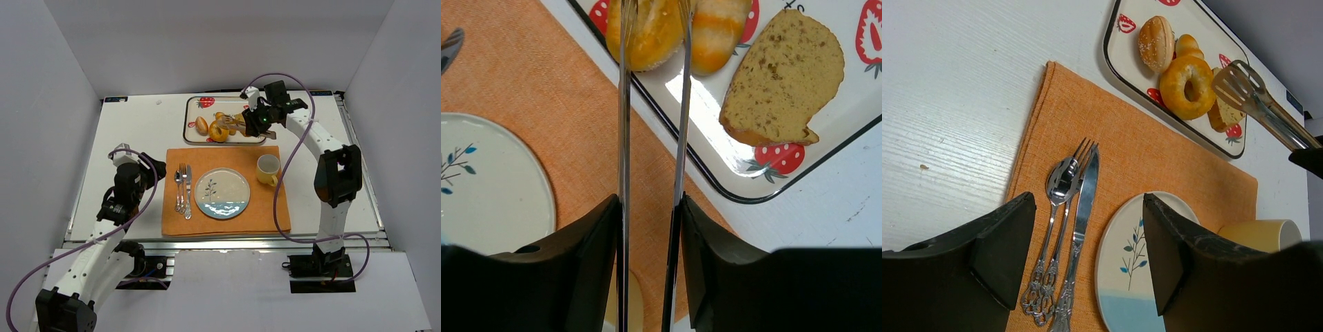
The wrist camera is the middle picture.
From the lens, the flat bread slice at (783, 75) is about 23.7 cm away.
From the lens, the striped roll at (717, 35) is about 23.0 cm away.
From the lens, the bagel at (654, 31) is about 21.0 cm away.
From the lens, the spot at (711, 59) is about 23.8 cm away.
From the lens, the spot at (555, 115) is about 27.0 cm away.
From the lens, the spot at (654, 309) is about 28.8 cm away.
